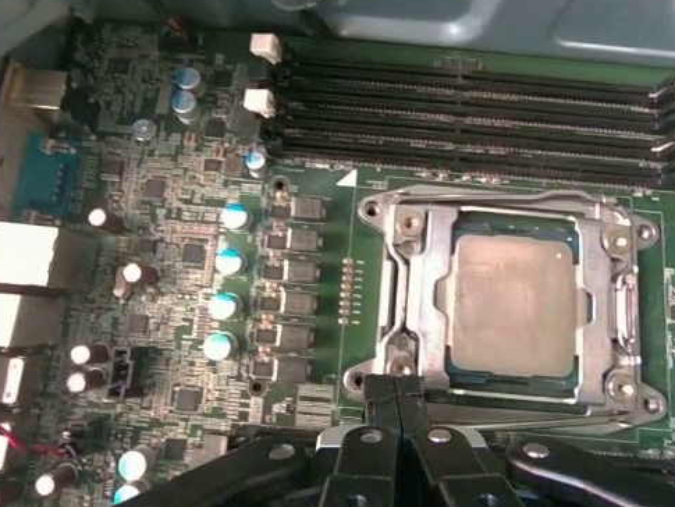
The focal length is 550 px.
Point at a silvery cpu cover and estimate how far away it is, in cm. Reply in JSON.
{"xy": [507, 212], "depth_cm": 18.4}
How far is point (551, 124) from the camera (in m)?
0.196
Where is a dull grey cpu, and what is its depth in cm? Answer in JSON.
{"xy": [514, 304], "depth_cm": 17.4}
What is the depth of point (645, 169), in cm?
19.0
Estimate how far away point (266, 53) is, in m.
0.183
